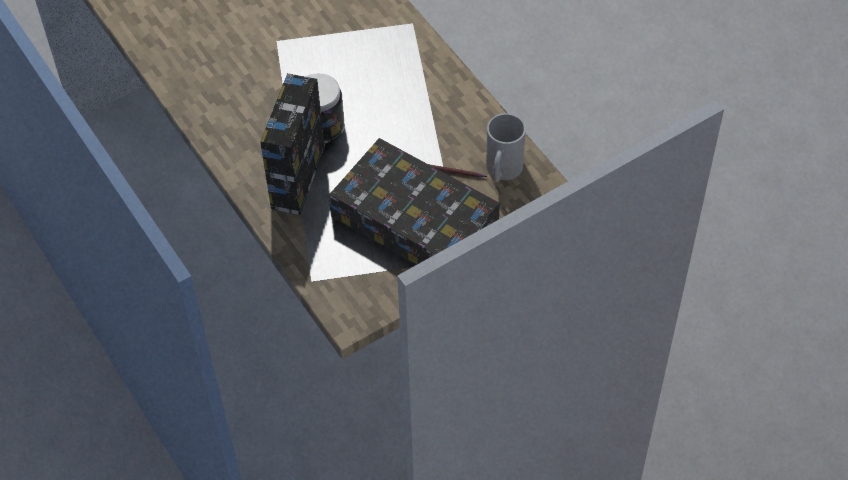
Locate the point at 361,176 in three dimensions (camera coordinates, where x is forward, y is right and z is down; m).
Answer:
(2.806, -0.109, -0.111)

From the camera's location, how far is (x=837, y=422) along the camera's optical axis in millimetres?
3437

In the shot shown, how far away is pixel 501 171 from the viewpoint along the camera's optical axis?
9.376 ft

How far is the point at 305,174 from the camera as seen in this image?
282.2cm

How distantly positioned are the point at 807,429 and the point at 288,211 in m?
1.29

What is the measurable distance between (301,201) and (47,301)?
1.05m

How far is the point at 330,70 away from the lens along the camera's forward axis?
3.03 metres

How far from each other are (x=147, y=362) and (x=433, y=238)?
24.99 inches

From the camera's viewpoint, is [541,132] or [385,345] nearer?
[385,345]

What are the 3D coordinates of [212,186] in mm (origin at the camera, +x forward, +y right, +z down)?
(3813, -503, -127)

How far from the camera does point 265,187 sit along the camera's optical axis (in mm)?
2881

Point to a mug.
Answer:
(505,146)

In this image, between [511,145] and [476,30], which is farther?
[476,30]

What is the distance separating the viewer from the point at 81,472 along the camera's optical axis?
11.135ft

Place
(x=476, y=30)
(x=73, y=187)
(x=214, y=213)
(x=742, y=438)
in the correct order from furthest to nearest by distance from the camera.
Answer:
(x=476, y=30), (x=214, y=213), (x=742, y=438), (x=73, y=187)

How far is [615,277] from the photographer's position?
8.230 feet

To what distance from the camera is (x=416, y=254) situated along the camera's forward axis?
2.75 meters

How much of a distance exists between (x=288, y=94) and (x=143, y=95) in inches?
51.76
